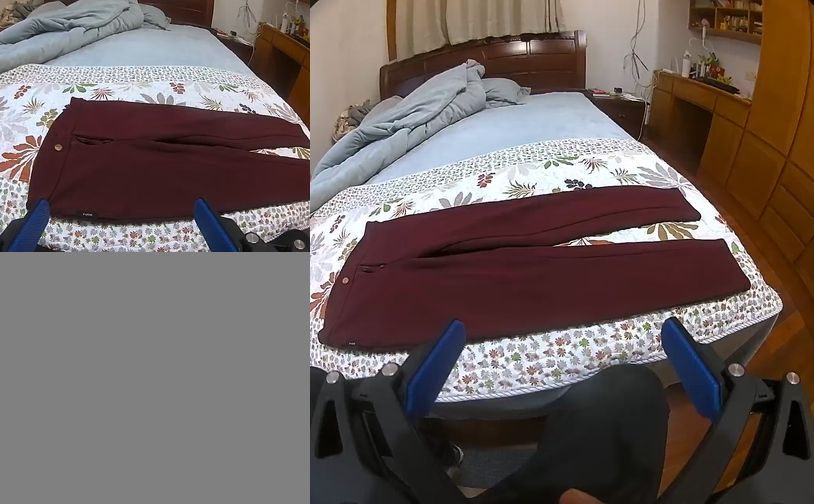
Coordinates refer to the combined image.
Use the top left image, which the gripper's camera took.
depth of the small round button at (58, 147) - 39 centimetres
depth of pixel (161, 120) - 51 centimetres
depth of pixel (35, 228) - 7 centimetres
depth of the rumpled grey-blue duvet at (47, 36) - 89 centimetres
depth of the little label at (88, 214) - 29 centimetres
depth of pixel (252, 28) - 195 centimetres
